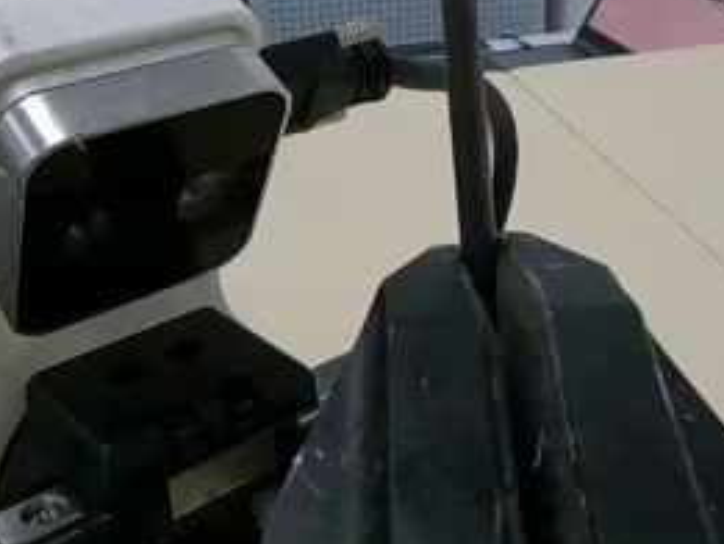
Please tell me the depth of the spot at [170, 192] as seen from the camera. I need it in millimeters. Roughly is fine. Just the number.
151

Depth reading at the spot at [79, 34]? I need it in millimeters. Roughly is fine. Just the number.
138

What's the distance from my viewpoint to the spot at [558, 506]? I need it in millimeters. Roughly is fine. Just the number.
67

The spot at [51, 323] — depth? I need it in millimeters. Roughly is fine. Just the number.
158

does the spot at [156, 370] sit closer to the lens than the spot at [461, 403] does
No.

